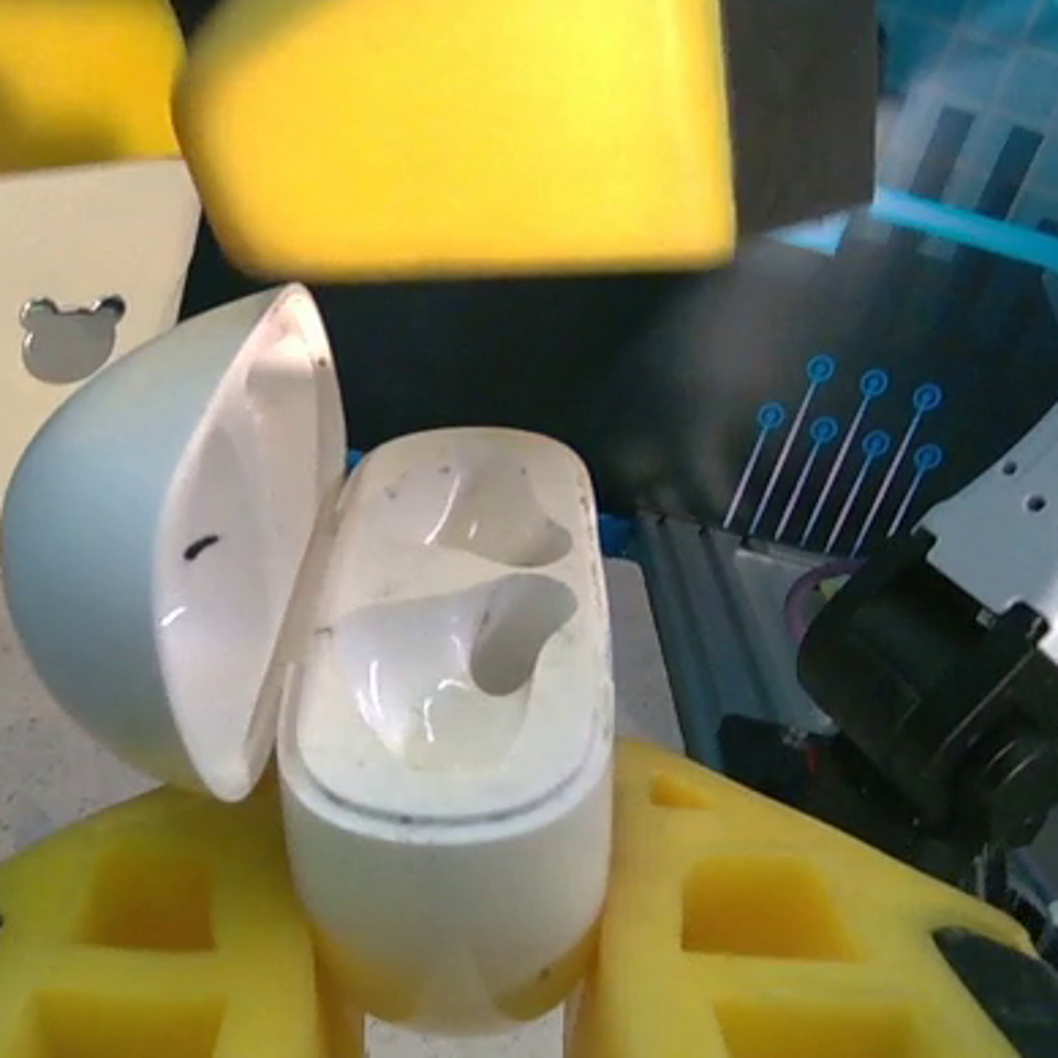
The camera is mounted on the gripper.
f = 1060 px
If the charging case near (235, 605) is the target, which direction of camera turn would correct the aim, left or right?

left

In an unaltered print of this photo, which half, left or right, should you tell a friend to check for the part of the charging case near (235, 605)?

left

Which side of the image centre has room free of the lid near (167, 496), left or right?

right

